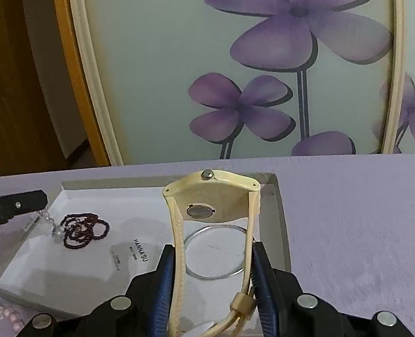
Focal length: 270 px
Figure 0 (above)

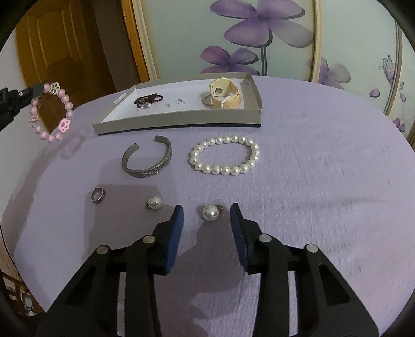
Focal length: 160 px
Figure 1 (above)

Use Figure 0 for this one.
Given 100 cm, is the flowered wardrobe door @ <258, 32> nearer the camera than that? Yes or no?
Yes.

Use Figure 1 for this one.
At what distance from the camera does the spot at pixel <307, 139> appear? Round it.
That's 18 cm.

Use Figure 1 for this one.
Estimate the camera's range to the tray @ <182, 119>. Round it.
Estimated at 21 cm.

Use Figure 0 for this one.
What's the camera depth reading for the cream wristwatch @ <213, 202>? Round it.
The cream wristwatch @ <213, 202> sits about 12 cm away.

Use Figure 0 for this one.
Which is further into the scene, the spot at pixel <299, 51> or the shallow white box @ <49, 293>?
The spot at pixel <299, 51> is the more distant one.

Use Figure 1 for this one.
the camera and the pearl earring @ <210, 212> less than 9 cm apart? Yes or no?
No.

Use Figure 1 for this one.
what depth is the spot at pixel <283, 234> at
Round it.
Its depth is about 11 cm.

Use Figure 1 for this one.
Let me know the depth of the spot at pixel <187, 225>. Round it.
It's roughly 13 cm from the lens.

